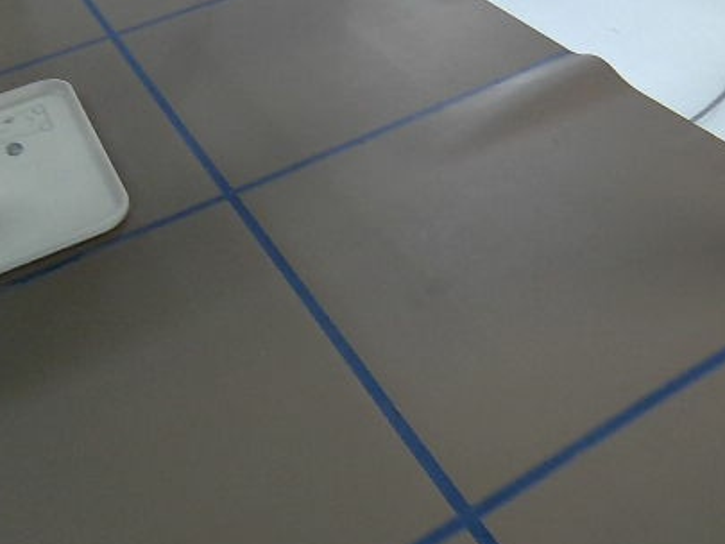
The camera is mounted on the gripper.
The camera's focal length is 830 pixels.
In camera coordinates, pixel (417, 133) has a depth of 0.819 meters.
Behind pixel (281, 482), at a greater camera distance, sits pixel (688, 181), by 0.160 meters.
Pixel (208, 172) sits 0.821 meters from the camera.
